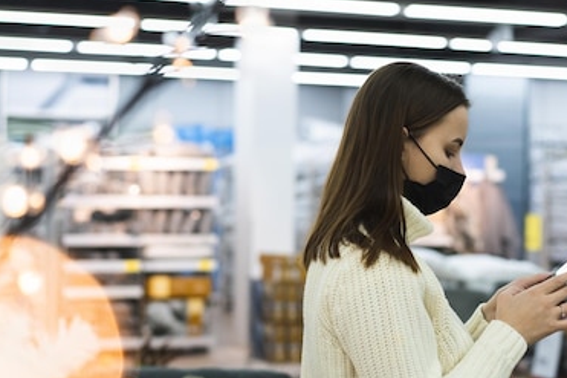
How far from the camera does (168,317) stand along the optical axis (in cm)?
1059

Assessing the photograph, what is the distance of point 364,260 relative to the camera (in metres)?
1.54

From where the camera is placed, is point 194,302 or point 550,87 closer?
point 194,302

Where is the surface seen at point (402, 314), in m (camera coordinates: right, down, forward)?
(0.15, 0.15, 1.51)

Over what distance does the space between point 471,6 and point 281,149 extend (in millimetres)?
2139

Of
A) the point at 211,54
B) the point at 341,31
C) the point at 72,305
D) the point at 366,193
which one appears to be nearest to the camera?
the point at 211,54

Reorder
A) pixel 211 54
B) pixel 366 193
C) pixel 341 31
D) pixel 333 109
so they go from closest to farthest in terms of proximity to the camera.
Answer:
pixel 211 54 → pixel 366 193 → pixel 341 31 → pixel 333 109

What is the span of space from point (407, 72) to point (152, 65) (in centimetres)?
87

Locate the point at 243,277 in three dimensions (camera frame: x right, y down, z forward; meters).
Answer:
(-0.37, 0.82, 11.44)

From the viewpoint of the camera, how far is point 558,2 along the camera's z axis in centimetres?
1189

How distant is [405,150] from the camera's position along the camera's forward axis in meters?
1.65

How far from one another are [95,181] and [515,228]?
527 cm

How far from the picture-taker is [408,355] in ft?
4.91

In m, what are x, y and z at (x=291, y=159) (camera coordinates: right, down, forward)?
(0.07, -0.26, 11.19)

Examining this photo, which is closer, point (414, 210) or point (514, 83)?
point (414, 210)

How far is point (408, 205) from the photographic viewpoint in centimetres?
163

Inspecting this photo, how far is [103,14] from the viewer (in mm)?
10995

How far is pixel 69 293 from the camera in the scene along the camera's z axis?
2.00m

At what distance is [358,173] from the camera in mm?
1615

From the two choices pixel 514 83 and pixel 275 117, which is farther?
pixel 514 83

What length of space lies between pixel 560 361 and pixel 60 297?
4862mm

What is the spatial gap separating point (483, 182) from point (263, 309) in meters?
3.36

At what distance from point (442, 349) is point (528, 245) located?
1063 centimetres
